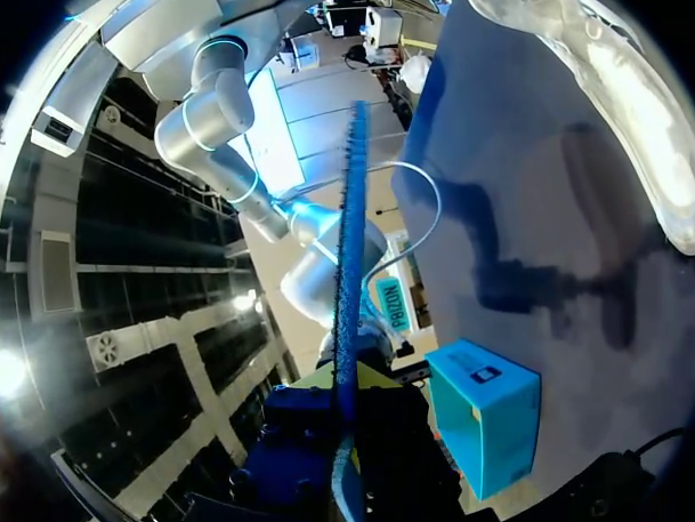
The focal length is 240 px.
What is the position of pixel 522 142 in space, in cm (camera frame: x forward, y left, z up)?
(24.5, -24.7, 17.2)

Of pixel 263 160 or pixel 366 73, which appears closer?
pixel 263 160

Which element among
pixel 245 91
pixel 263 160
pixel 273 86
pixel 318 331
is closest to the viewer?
pixel 245 91

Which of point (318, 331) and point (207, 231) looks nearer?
point (318, 331)

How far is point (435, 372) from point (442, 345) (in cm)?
28.8

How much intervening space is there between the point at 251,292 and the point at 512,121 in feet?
22.636

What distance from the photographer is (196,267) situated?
4.812m

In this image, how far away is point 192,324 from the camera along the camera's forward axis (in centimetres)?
426.7

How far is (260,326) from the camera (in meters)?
6.370

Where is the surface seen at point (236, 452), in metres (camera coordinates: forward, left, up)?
(3.909, 2.635, -4.512)

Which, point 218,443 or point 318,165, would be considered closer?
point 318,165

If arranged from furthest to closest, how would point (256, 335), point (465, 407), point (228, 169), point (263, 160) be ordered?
1. point (256, 335)
2. point (263, 160)
3. point (465, 407)
4. point (228, 169)

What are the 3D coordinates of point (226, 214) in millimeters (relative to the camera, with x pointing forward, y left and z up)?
(6199, 3446, 1364)

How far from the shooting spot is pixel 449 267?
0.666 m

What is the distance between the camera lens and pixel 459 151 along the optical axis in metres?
0.422

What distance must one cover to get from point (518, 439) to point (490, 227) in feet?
1.408

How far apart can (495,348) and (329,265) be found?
43.9 cm

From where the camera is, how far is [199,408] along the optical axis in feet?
11.829

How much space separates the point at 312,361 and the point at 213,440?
12.734ft

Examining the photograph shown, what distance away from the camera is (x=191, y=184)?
4.990 meters

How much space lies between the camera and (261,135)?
5.311ft

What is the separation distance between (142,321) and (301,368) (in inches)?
130.33

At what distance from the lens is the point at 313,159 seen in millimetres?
2134
